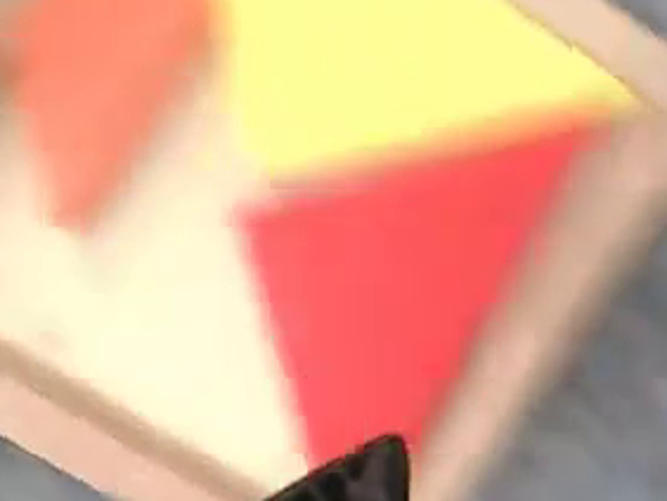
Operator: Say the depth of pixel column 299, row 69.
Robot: The depth is 19.4 centimetres.
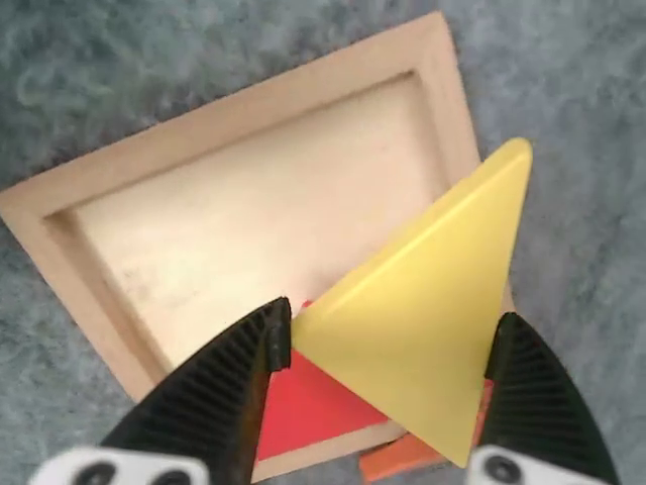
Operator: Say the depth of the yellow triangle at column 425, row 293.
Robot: The depth is 10.8 centimetres.
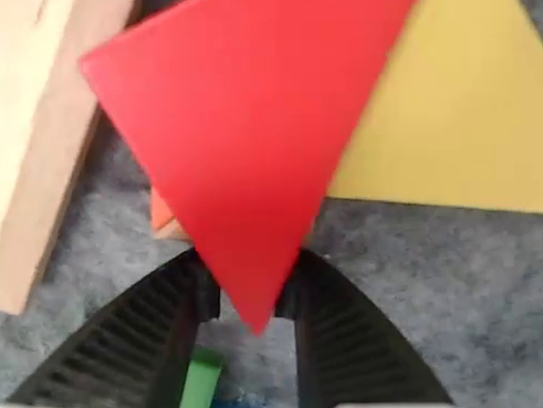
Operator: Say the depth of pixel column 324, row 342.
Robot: The depth is 9.3 centimetres.
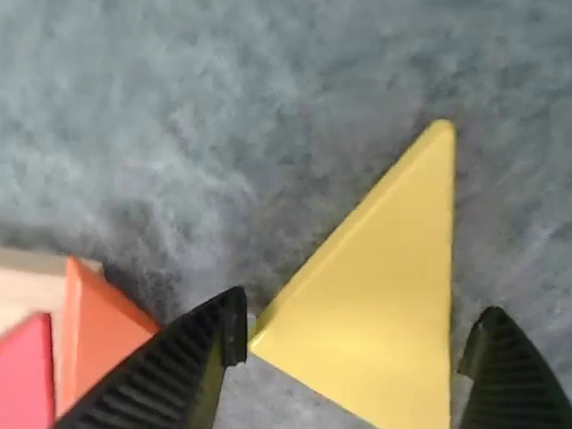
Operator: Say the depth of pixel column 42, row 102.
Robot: The depth is 10.1 centimetres.
